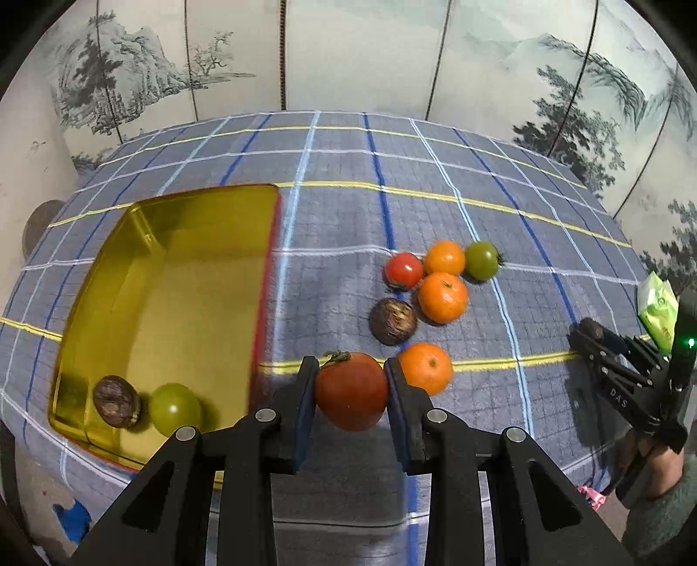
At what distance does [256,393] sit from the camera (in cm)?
12.7

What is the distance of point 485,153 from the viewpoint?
433 millimetres

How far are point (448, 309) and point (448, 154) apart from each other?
13.69 inches

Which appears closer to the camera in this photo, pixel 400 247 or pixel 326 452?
pixel 326 452

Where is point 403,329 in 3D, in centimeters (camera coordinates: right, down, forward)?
(3.7, 2.4, 18.1)

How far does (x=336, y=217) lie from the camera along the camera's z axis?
269 millimetres

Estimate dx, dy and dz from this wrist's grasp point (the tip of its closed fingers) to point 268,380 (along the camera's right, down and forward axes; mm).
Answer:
(-55, 24, 40)

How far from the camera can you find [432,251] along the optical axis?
21.5cm

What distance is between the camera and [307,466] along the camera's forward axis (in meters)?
0.138

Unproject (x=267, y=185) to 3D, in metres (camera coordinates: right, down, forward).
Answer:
(-0.073, -0.097, 0.216)

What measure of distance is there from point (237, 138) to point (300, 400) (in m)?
0.473

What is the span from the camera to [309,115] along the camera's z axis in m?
0.466

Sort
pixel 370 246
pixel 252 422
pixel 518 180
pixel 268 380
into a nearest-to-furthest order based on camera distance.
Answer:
pixel 252 422 < pixel 268 380 < pixel 370 246 < pixel 518 180

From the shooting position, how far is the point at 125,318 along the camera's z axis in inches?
7.11

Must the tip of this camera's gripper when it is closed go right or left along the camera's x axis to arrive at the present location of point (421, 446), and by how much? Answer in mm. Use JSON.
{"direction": "right", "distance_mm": 21}

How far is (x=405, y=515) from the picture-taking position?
0.120 metres

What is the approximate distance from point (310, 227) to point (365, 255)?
6.6cm

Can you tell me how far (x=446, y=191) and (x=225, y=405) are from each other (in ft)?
1.123

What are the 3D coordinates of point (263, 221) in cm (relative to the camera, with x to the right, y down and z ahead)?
(-8.6, -7.3, 25.3)

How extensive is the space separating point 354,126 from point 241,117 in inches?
10.40

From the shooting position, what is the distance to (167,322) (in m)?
0.185

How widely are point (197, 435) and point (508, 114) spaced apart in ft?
3.482

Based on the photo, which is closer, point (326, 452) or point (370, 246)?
point (326, 452)

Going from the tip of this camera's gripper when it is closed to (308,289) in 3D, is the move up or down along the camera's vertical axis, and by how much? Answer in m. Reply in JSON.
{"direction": "up", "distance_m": 0.039}

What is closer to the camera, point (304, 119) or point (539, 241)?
point (539, 241)

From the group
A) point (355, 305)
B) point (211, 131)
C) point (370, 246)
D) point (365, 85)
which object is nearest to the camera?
point (355, 305)

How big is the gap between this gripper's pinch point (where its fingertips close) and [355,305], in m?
0.079
